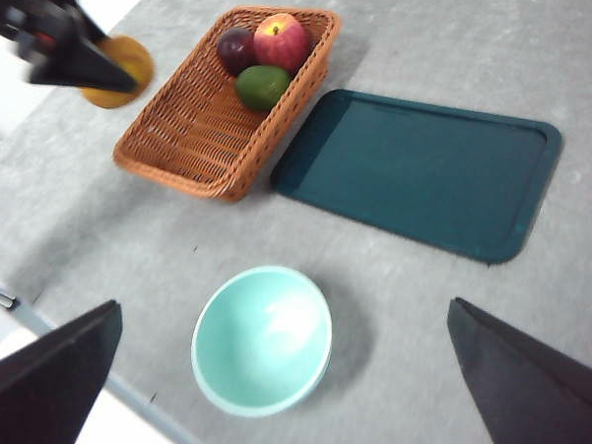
I'm aiming for the bowl at pixel (262,340): left or right from here?

left

I'm aiming for the dark teal flat plate at pixel (426,172): left or right from here?

right

I'm aiming for the green fruit at pixel (262,87): left or right from here?

left

What's the gripper-frame vertical offset between the gripper's line and the bowl at pixel (262,340)? No need to be exact.

down: 194 mm

In image space from the wrist cam, does the gripper go up or down toward the green fruit at pixel (262,87)?

up

